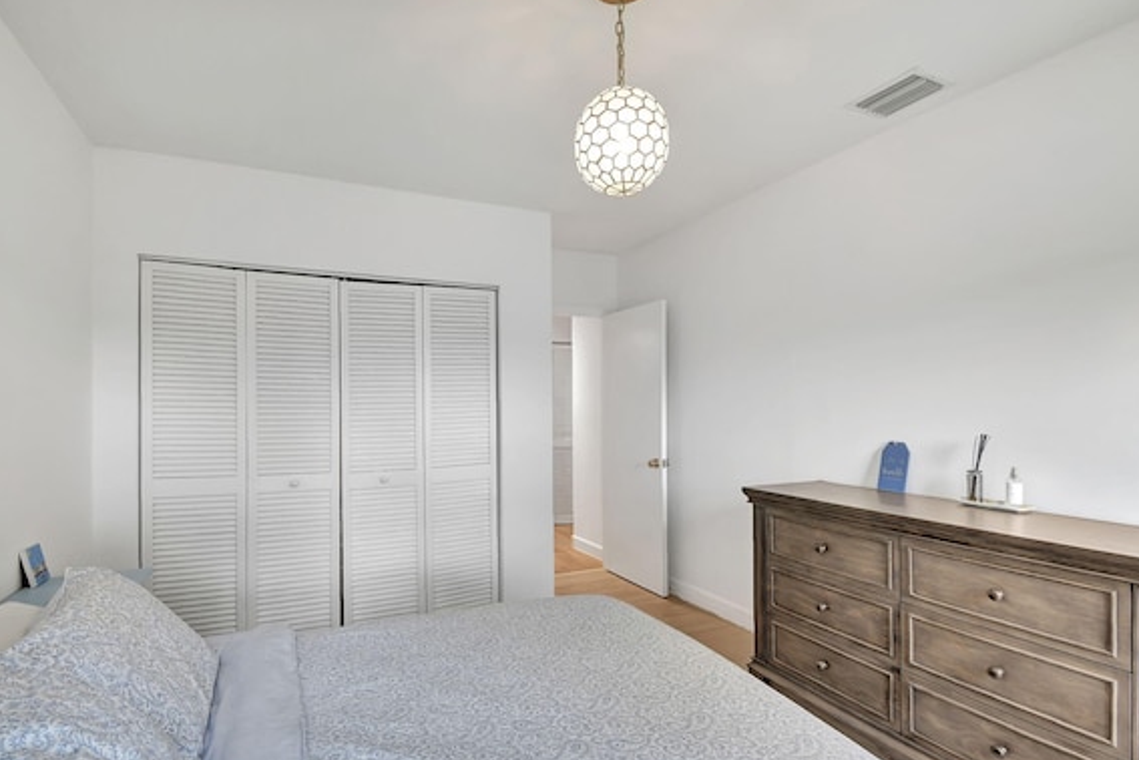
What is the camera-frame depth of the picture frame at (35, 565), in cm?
191.3
